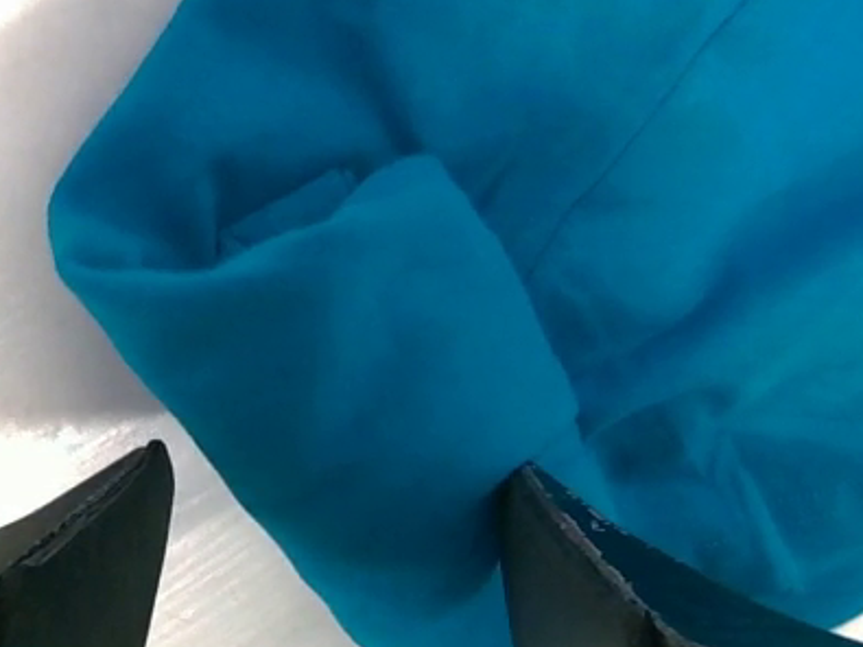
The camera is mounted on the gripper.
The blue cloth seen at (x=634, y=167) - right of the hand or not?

yes

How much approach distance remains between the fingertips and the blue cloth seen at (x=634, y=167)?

5 centimeters in the pointing direction.

